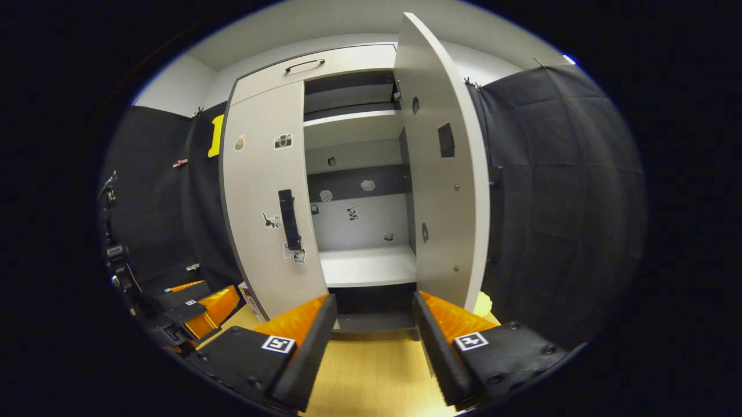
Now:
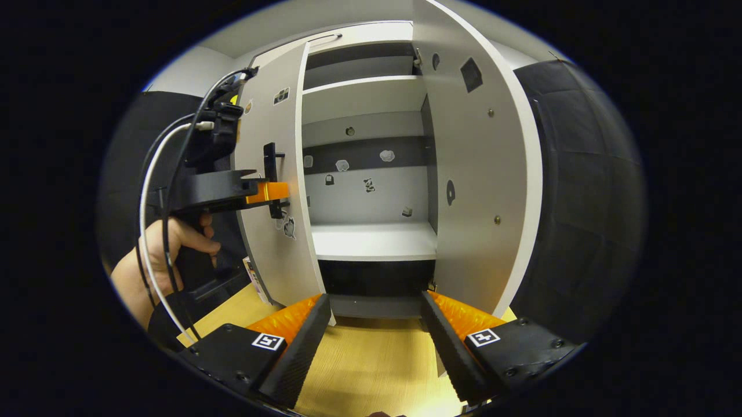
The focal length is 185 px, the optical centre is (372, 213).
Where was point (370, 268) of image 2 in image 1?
[358, 288]
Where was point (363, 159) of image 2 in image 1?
[346, 189]
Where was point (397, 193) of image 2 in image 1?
[378, 220]
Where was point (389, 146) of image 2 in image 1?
[370, 176]
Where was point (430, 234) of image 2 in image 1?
[411, 258]
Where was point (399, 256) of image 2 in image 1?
[383, 281]
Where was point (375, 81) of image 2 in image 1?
[356, 118]
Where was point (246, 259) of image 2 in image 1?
[241, 285]
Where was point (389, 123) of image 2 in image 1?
[369, 153]
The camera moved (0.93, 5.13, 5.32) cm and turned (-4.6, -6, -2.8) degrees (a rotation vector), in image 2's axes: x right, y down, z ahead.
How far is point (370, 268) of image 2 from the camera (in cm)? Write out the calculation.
Same point in image 1: (358, 288)
Lens distortion: too large to triangulate
Depth by eye ≈ 65.1 cm
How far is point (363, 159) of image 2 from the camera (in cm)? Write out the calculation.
Same point in image 1: (346, 189)
Lens distortion: too large to triangulate
Depth by eye ≈ 59.8 cm
